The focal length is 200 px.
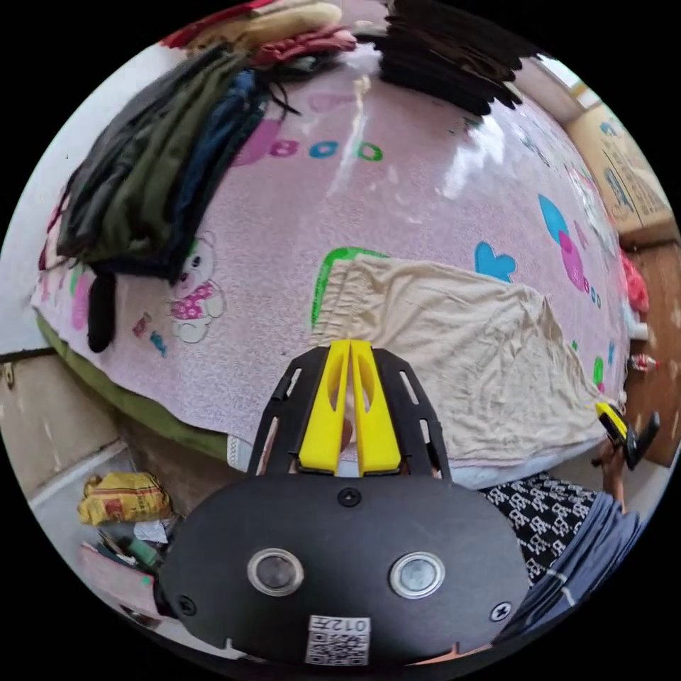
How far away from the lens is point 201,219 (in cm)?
21.9

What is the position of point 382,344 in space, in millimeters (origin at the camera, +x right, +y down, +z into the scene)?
(47, -4, 238)

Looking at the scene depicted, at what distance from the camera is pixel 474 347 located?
0.817 ft

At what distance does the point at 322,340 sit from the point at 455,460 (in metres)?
0.273

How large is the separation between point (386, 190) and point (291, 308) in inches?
8.58

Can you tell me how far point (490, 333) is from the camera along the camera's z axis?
25.1 cm

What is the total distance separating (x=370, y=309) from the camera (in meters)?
0.234

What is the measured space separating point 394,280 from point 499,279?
0.635 feet

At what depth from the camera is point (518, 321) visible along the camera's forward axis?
0.254 meters

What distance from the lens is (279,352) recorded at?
23.0 centimetres

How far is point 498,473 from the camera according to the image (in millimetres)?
276

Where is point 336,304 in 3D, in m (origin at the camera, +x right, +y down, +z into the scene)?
(-0.008, -0.050, 0.229)

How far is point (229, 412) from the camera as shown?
23.9 centimetres

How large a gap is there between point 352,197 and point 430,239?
12.3 cm

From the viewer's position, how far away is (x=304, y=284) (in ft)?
0.749

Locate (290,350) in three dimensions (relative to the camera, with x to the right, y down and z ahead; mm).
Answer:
(-62, 4, 230)

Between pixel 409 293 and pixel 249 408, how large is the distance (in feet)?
0.832

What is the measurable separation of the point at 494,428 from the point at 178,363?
1.649 feet
